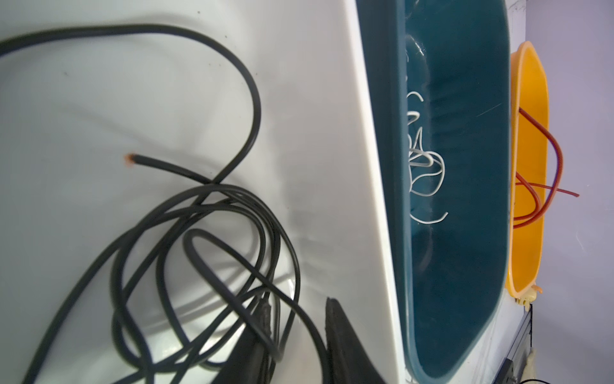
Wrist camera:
Query: Camera-to-surface at (341, 250) range?
Result: Estimated at 101 millimetres.
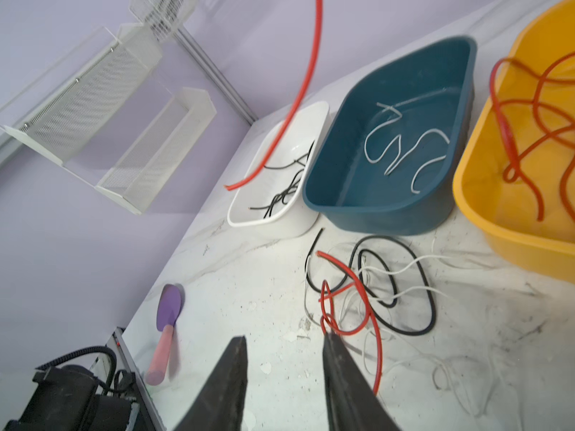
Query: Camera-to-surface at (49, 355) range?
Result: Estimated at 534 millimetres.
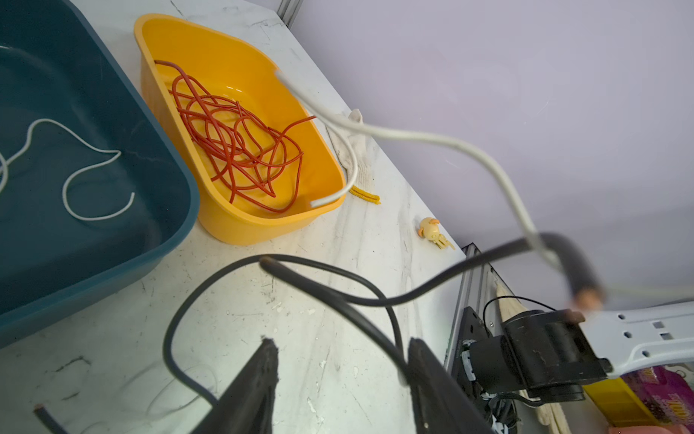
Query: Camera-to-surface at (153, 50) range?
Result: Estimated at 258 millimetres.
